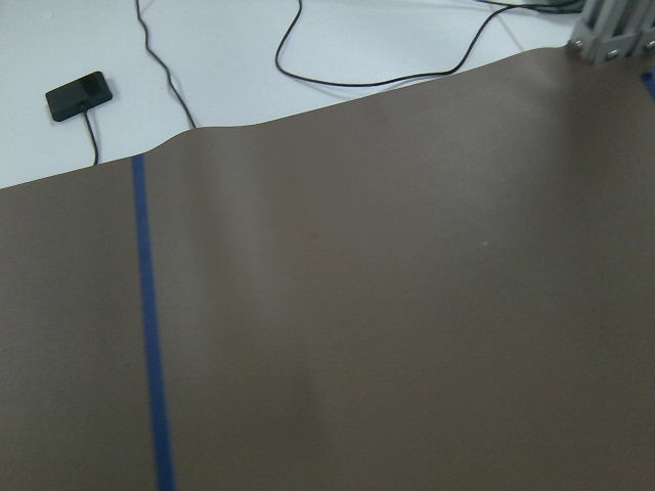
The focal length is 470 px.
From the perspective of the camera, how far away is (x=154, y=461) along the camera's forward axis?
0.27 metres

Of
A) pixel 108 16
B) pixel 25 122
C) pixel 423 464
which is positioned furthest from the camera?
pixel 108 16

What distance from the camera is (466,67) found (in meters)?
0.54

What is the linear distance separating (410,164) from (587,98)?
0.15 metres

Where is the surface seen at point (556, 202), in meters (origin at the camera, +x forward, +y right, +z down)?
(0.327, 0.157, -0.031)

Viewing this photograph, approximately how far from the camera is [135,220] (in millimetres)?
357

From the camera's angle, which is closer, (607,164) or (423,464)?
(423,464)

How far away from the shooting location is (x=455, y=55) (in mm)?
552

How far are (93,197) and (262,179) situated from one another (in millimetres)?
134

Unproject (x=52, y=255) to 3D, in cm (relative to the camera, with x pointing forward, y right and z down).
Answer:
(35.0, -20.2, 0.6)

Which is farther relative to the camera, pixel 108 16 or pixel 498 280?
pixel 108 16

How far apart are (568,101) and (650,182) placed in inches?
3.43

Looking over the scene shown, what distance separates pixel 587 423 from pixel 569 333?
5.1cm

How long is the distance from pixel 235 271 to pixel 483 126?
0.22m

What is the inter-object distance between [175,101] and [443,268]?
1.343ft

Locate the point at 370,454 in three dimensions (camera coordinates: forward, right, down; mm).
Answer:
(265, 24, 116)

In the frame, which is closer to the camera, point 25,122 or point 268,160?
point 268,160

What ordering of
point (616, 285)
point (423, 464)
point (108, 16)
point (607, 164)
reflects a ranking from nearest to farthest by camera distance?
1. point (423, 464)
2. point (616, 285)
3. point (607, 164)
4. point (108, 16)

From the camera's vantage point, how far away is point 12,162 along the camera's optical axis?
1.814ft

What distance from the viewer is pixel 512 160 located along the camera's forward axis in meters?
0.35

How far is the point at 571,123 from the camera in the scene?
357 millimetres

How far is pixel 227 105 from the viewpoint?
555 mm

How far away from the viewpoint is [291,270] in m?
0.32
